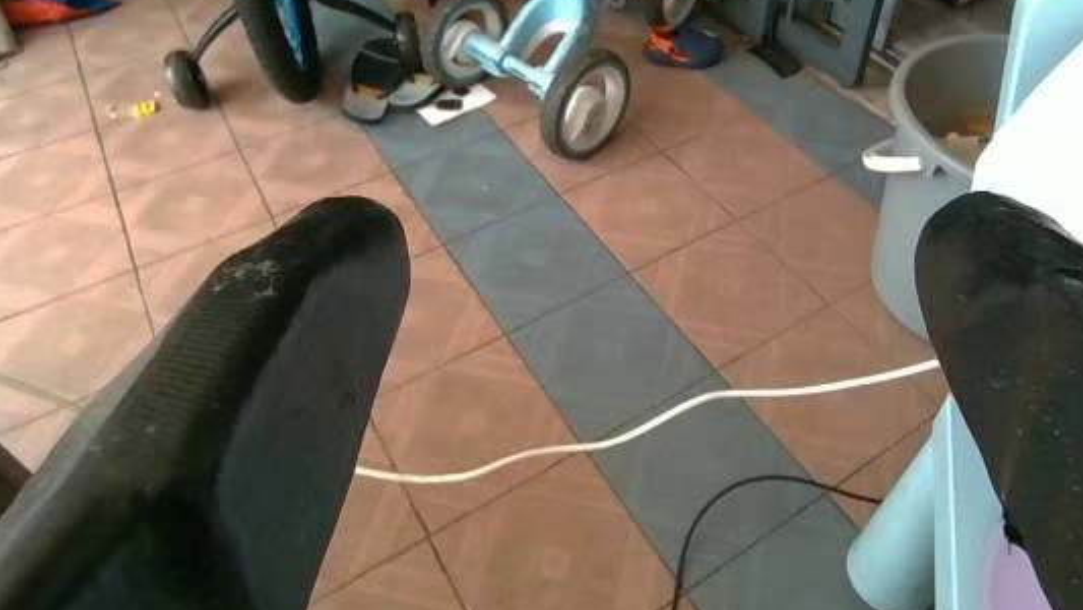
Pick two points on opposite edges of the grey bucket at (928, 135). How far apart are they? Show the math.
True size ≈ 33.6 cm
Edges: (879, 293), (959, 36)
Apparent size = √((959 - 879)² + (293 - 36)²) = 269 px
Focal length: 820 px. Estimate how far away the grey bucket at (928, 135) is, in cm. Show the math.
Distance from the camera = focal length · true size / apparent size = 820 · 33.6 / 269 = 102.4 cm
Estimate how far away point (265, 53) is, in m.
1.157
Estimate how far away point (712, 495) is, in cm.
88.6
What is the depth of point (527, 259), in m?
1.120
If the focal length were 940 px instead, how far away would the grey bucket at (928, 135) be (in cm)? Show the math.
Distance from the camera = focal length · true size / apparent size = 940 · 33.6 / 269 = 117.4 cm
